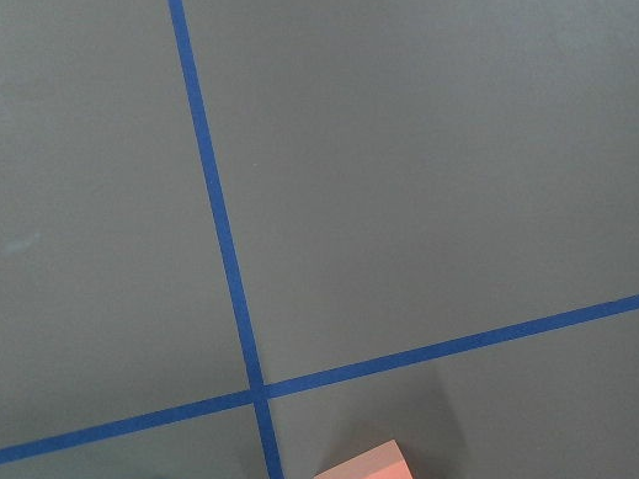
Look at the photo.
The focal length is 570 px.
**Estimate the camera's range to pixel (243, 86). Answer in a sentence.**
The distance between the lens and pixel (243, 86) is 44.0 cm.

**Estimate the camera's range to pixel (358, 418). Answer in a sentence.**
The distance between the lens and pixel (358, 418) is 40.7 cm.

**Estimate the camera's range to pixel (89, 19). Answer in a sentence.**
The distance between the lens and pixel (89, 19) is 44.7 cm.

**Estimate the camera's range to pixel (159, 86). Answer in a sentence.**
The distance between the lens and pixel (159, 86) is 44.0 cm.

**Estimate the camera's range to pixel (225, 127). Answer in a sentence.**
The distance between the lens and pixel (225, 127) is 43.6 cm.

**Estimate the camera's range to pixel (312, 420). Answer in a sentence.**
The distance between the lens and pixel (312, 420) is 40.7 cm.

